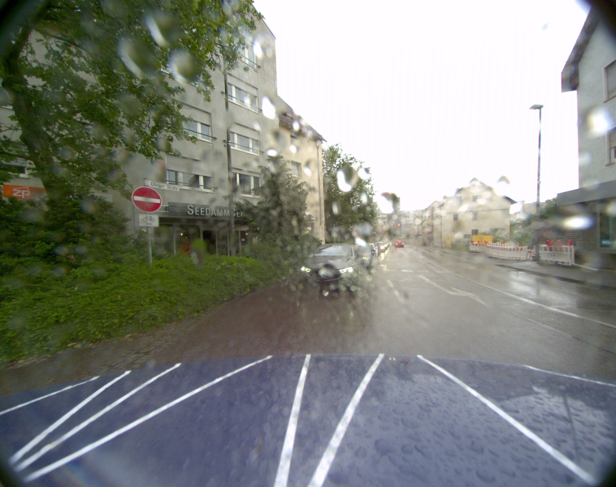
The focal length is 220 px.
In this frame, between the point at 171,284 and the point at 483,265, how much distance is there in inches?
1120

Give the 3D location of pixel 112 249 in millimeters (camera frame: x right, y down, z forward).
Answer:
(-4494, 77, 4943)

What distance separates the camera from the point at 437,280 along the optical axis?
365 inches

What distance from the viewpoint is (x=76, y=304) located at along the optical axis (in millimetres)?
3737

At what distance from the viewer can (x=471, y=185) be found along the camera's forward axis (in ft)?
120

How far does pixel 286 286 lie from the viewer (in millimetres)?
8295

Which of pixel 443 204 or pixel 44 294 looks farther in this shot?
pixel 443 204

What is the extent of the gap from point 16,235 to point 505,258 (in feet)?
81.8

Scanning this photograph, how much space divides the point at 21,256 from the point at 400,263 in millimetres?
17594

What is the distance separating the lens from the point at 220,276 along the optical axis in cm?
579

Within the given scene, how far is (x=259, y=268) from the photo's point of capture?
7.59 meters

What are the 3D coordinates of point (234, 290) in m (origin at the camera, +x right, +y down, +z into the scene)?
(-2.01, 1.20, 5.82)

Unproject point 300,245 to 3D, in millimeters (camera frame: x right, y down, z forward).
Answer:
(-460, -20, 10894)

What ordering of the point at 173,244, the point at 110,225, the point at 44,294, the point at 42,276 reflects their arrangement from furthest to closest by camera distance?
the point at 173,244, the point at 110,225, the point at 42,276, the point at 44,294

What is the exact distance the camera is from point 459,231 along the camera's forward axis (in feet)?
123

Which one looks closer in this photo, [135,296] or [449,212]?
[135,296]

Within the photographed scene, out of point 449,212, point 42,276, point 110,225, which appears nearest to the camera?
point 42,276

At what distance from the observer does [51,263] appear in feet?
14.9

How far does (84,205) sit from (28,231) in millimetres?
1035

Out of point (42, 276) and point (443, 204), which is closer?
point (42, 276)

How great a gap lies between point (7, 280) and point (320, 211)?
18685 millimetres

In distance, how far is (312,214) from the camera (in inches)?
798

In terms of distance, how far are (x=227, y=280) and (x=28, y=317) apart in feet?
11.0
